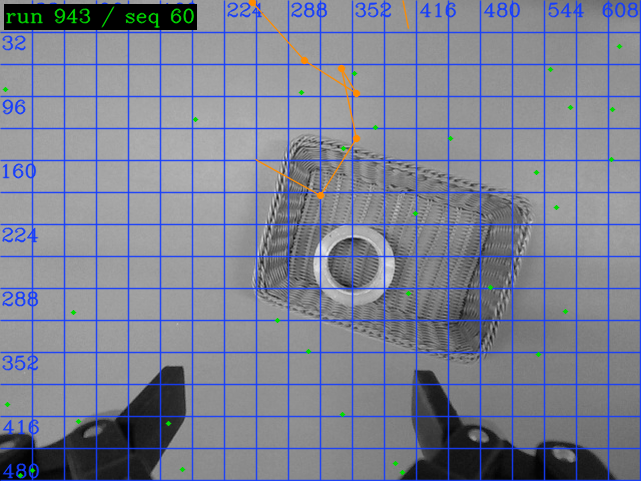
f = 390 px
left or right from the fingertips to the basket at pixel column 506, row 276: right
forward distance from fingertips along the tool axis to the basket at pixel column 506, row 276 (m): 0.35
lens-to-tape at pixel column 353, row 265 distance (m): 0.60
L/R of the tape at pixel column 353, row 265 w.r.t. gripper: right
